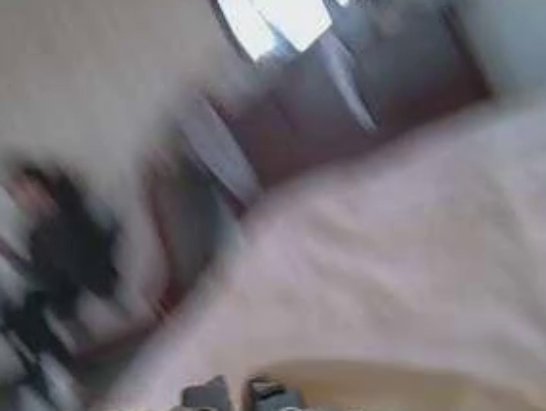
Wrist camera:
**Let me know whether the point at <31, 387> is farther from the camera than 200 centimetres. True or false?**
True.

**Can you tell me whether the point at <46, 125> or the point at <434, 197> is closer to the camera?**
The point at <434, 197>.

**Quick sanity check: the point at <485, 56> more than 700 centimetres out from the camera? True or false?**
False.

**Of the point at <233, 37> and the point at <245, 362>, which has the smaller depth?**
The point at <245, 362>.

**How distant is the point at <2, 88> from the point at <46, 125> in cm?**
31 centimetres.

